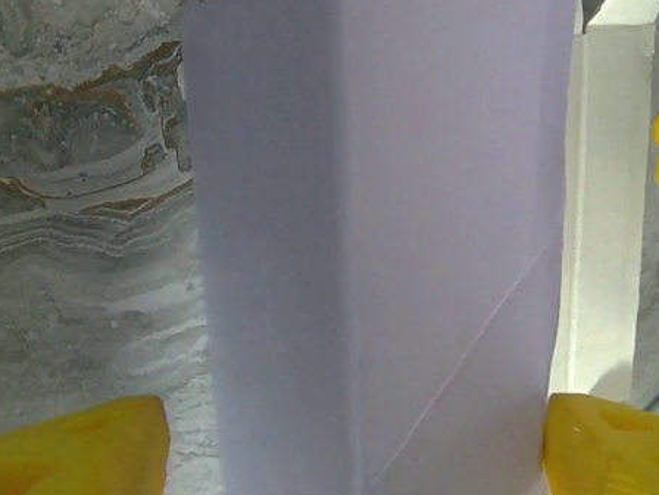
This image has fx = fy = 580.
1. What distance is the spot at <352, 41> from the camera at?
Relative to the camera, the spot at <352, 41> sits at a depth of 6.7 centimetres.
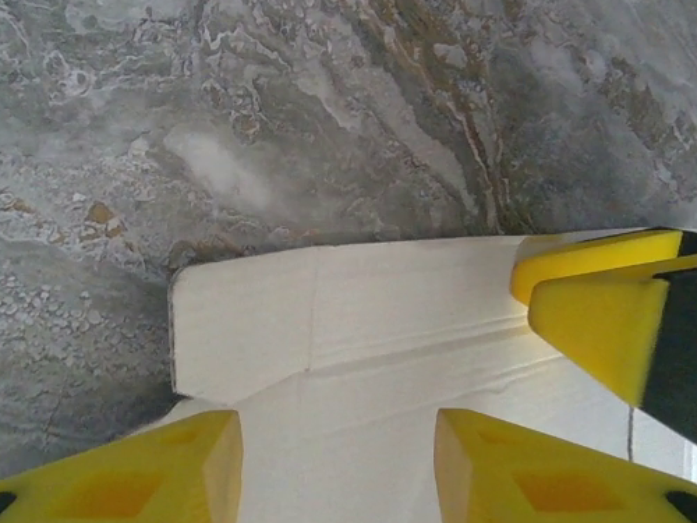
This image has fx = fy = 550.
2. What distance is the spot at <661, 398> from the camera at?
Relative to the camera, the spot at <661, 398> sits at a depth of 14.5 centimetres.
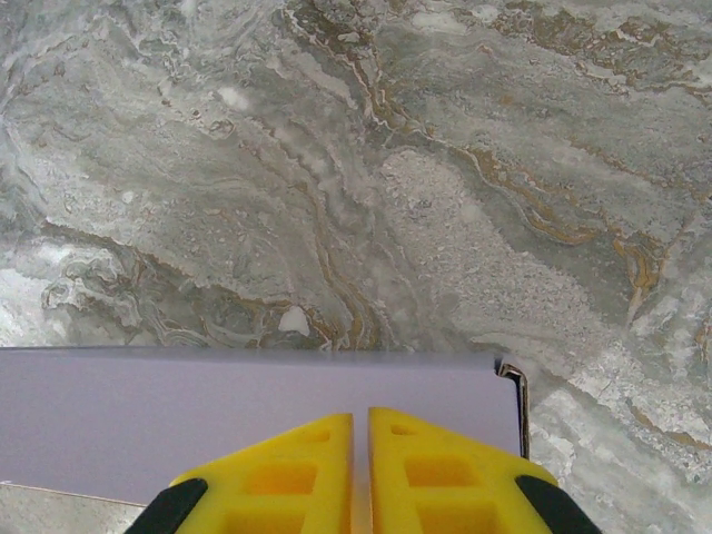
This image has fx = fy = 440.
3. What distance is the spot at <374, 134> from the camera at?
Relative to the camera, the spot at <374, 134> sits at a depth of 28.7 centimetres.
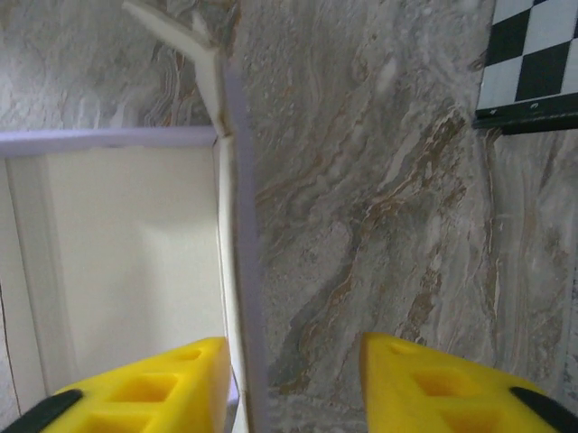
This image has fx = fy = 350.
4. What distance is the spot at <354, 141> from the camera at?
Relative to the camera, the spot at <354, 141> sits at a depth of 31.0 centimetres.
